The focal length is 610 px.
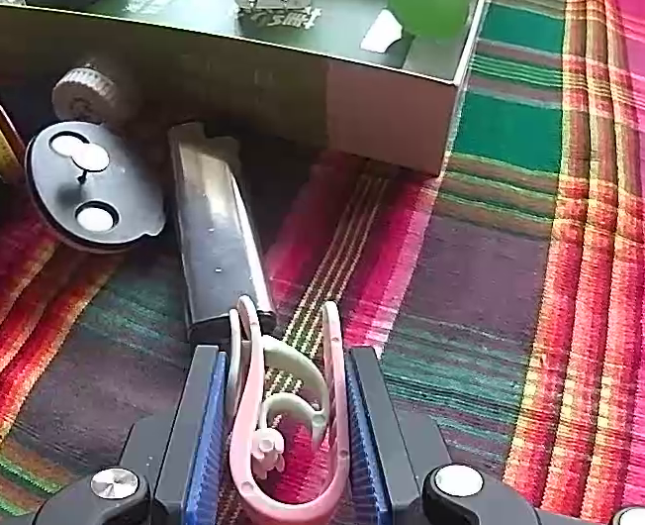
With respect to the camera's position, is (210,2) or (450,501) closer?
(450,501)

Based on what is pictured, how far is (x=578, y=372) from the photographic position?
0.473ft

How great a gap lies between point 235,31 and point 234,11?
0.054 feet

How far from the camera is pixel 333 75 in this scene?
169mm

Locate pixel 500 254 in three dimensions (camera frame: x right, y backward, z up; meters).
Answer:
(0.050, -0.168, 0.002)

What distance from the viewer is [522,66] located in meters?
0.226

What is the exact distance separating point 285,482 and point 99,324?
0.065m

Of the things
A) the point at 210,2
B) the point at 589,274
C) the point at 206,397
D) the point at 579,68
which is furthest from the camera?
the point at 210,2

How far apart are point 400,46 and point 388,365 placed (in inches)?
5.36

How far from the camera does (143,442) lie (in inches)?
3.55

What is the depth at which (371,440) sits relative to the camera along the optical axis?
93 mm

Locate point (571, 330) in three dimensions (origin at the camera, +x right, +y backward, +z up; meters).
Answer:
(0.066, -0.152, -0.019)

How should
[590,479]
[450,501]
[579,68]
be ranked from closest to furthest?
[450,501] → [590,479] → [579,68]

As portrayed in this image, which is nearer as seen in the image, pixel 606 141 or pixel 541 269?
pixel 541 269

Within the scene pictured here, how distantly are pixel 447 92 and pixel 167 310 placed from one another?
0.095 meters

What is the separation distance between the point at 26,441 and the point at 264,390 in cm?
6.3

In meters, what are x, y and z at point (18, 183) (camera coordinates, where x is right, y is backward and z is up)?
(-0.093, -0.168, 0.023)

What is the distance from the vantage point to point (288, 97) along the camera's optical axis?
7.09 inches

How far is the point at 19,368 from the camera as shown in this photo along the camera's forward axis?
14.2cm

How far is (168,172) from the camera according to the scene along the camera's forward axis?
0.595 ft

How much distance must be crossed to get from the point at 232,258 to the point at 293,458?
0.176 ft

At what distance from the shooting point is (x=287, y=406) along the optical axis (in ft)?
0.390
